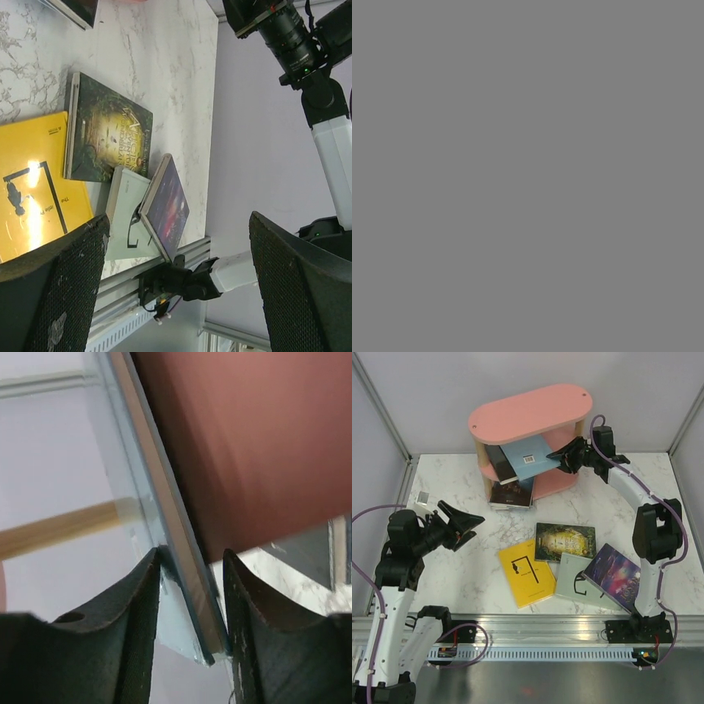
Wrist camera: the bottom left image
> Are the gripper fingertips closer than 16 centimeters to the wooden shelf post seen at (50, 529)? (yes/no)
No.
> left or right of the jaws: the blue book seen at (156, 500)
Left.
